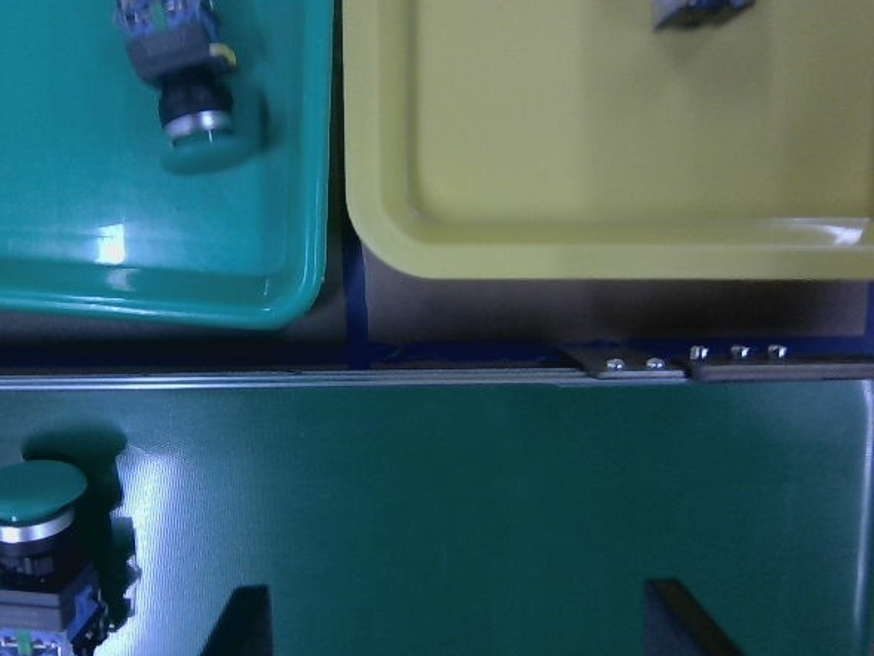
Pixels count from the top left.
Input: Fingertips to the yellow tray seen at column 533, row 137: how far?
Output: 210 mm
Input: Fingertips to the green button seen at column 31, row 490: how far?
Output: 170 mm
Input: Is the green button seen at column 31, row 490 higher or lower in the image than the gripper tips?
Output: higher
